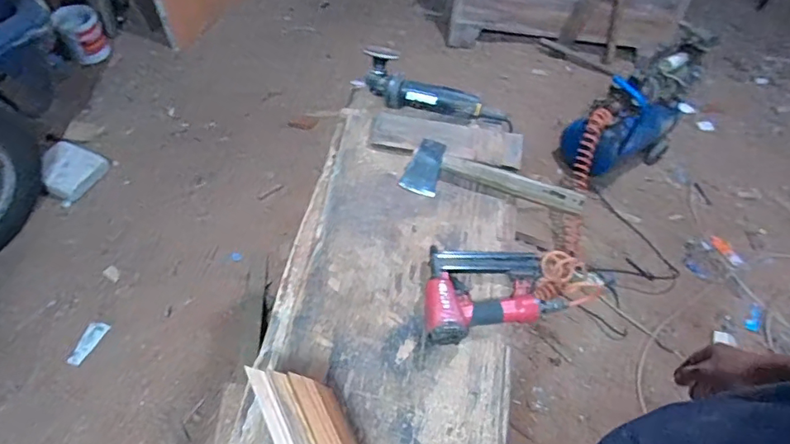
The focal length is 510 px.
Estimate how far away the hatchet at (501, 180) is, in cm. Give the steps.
Edge pixels: (412, 157), (580, 213)
Actual size ≈ 35.0 cm
Apparent size = √((580 - 412)² + (213 - 157)²) = 177 px
Distance from the camera = focal length · actual size / apparent size = 510 · 35.0 / 177 = 100.8 cm
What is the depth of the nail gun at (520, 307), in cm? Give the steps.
Edge pixels: (424, 303), (568, 303)
Actual size ≈ 25.0 cm
Apparent size = 568 - 424 = 144 px
Distance from the camera = focal length · actual size / apparent size = 510 · 25.0 / 144 = 88.5 cm
